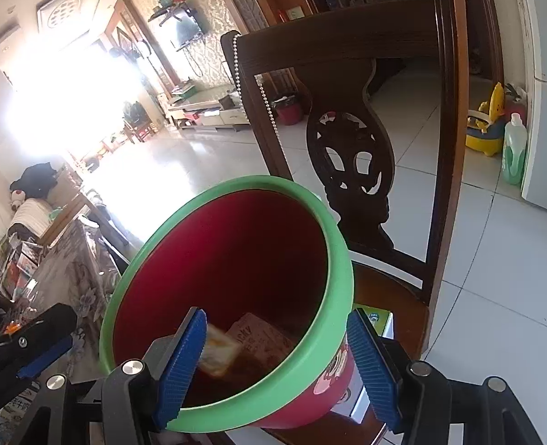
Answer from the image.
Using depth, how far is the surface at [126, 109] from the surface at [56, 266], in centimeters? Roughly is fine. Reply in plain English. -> The distance separating the surface at [126, 109] and the surface at [56, 266] is roughly 465 centimeters.
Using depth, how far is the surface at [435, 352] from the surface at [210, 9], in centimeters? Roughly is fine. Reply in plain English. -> The distance separating the surface at [435, 352] and the surface at [210, 9] is roughly 312 centimeters.
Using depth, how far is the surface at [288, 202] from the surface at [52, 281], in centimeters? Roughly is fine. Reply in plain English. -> The distance separating the surface at [288, 202] and the surface at [52, 281] is roughly 63 centimeters.
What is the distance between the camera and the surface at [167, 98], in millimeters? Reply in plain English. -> The distance from the camera to the surface at [167, 98] is 3888 millimeters.
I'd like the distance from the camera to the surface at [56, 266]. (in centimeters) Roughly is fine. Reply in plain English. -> The z-distance from the camera to the surface at [56, 266] is 56 centimeters.
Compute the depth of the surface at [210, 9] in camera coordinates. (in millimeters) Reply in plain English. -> The z-distance from the camera to the surface at [210, 9] is 2130 millimeters.
